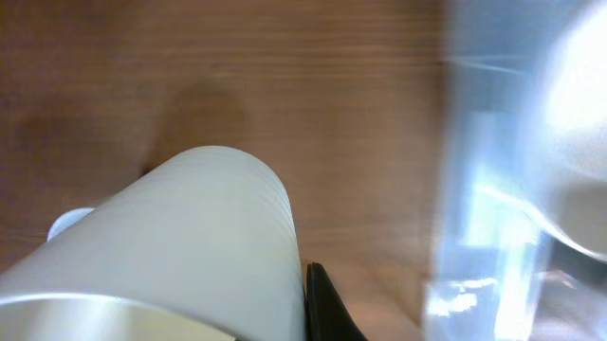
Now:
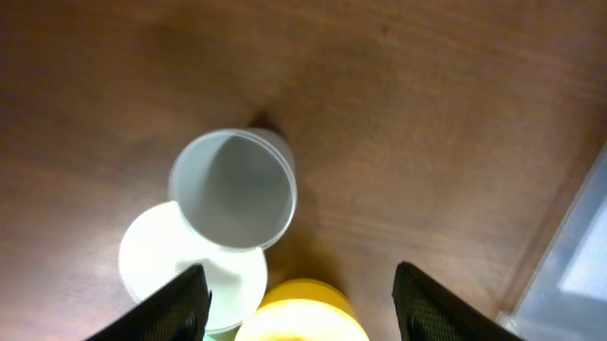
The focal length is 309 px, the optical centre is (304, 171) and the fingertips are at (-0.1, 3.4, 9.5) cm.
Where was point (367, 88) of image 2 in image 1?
[222, 121]
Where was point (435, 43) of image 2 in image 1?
[263, 64]
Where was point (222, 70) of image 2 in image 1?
[96, 142]
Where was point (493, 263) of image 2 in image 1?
[398, 238]
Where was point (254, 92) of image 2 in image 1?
[130, 152]
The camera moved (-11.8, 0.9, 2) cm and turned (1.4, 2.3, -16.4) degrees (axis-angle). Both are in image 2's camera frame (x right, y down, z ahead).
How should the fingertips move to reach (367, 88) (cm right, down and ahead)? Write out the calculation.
Match in image 1: (222, 121)
Lens distortion: small
Corrected for the turn = (222, 121) rotated by (-1.4, -2.3, 16.4) degrees = (226, 105)
Parallax in x = 226 - 367 = -141 px
Pixels from centre = 226 - 304 = -78 px
Depth = (focal length * move right - pixels from centre * move ahead) / parallax = (309 * (-11.8) - (-78) * 2) / (-141) = (-3646.2 - (-156)) / (-141) = -3490.2 / (-141) = 24.8 cm
Right of the camera = (x - centre x) * depth / focal length = (367 - 304) * 24.8 / 309 = 5.1 cm
Down from the camera = (y - centre y) * depth / focal length = (88 - 171) * 24.8 / 309 = -6.7 cm
Offset = (right, down, depth) - fingertips = (5.1, -6.7, 24.8) - (-0.1, 3.4, 9.5) = (5.2, -10.1, 15.3) cm
If I closed now, would that point be between the fingertips? no
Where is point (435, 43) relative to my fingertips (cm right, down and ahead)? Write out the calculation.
Match in image 1: (263, 64)
Lens distortion: small
Corrected for the turn = (263, 64) rotated by (-1.4, -2.3, 16.4) degrees = (282, 63)
Parallax in x = 282 - 435 = -153 px
Pixels from centre = 282 - 304 = -22 px
Depth = (focal length * move right - pixels from centre * move ahead) / parallax = (309 * (-11.8) - (-22) * 2) / (-153) = (-3646.2 - (-44)) / (-153) = -3602.2 / (-153) = 23.5 cm
Right of the camera ~ 10.1 cm
Down from the camera ~ -9.9 cm
Offset = (right, down, depth) - fingertips = (10.1, -9.9, 23.5) - (-0.1, 3.4, 9.5) = (10.2, -13.3, 14.0) cm
If I closed now, would that point be between the fingertips? no
